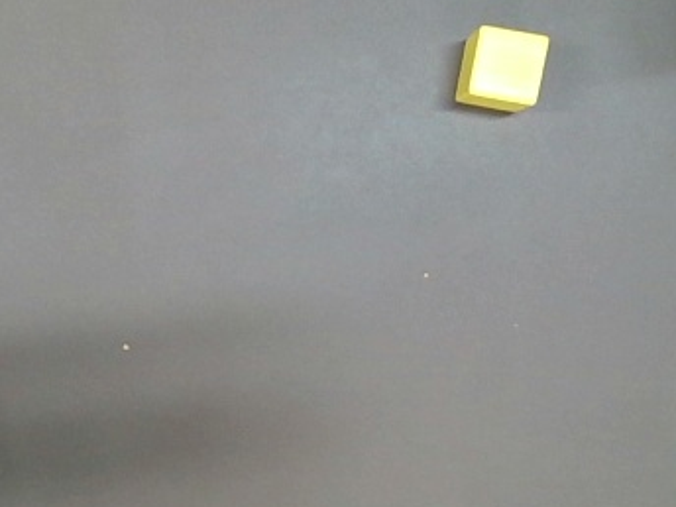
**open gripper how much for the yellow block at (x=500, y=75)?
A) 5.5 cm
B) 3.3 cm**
A)

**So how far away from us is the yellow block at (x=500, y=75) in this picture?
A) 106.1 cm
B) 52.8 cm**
B)

